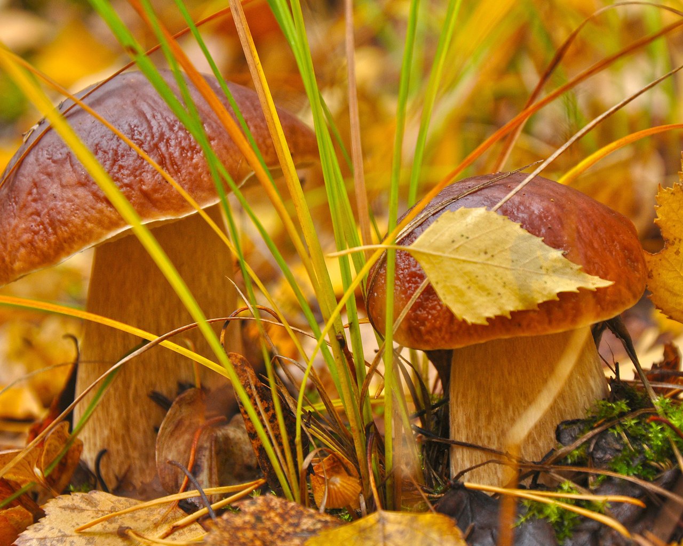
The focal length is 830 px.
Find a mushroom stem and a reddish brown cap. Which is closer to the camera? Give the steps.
Mushroom stem: at (155, 367), depth ≈ 24.7 cm
Reddish brown cap: at (542, 219), depth ≈ 17.6 cm
Comparison: 17.6 < 24.7
Closer: reddish brown cap
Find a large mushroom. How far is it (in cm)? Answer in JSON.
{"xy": [527, 334], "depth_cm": 17.1}
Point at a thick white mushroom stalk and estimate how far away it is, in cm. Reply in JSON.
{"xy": [519, 398], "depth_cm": 19.1}
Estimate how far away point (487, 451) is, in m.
0.190
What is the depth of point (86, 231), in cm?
20.7
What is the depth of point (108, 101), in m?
0.225
